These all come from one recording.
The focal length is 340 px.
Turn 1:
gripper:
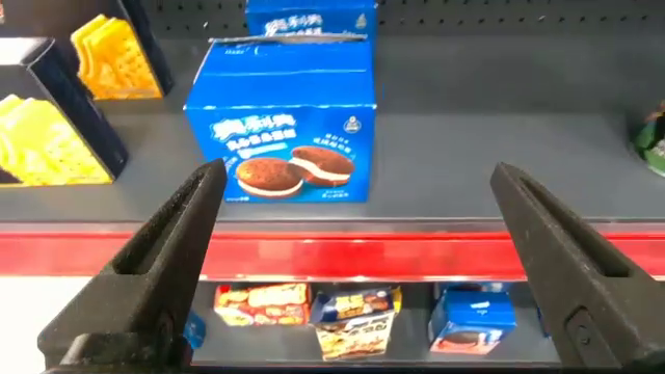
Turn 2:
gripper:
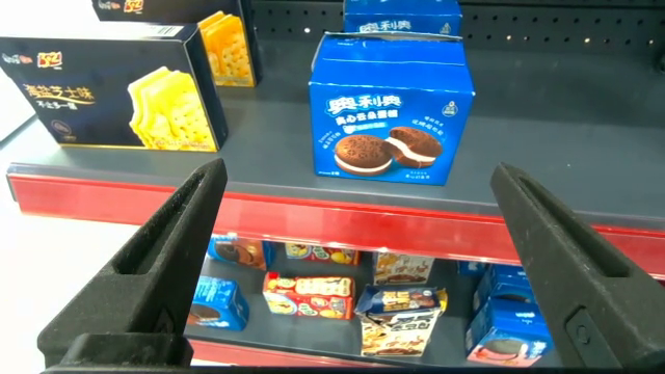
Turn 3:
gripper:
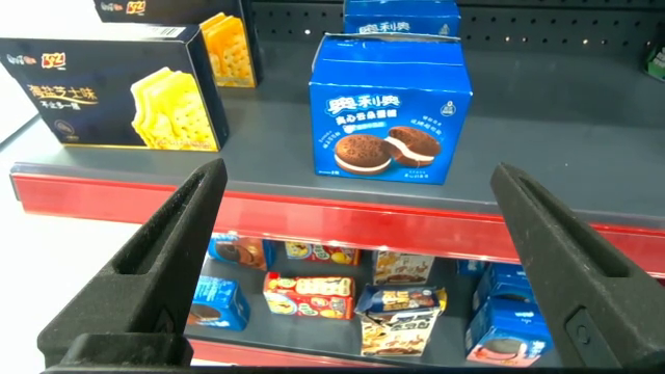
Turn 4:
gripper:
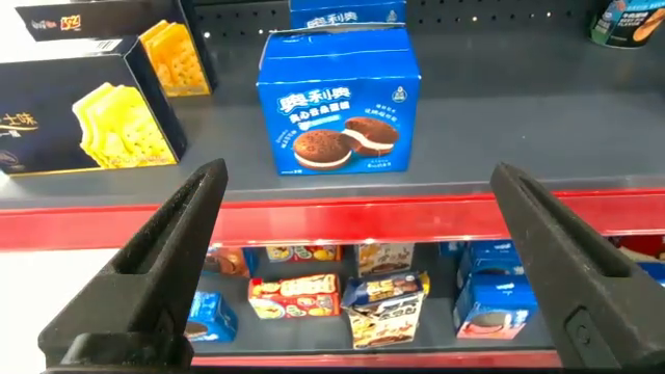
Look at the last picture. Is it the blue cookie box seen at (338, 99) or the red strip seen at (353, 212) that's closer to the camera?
The blue cookie box.

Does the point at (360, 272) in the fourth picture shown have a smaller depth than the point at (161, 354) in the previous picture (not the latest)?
No.

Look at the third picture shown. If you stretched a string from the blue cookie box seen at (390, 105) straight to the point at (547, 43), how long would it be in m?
Roughly 0.327m.

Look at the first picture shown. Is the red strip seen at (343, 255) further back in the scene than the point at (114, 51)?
No.

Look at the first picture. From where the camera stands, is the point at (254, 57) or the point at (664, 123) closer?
The point at (254, 57).

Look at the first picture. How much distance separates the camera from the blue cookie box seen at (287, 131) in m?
Roughly 0.191m.

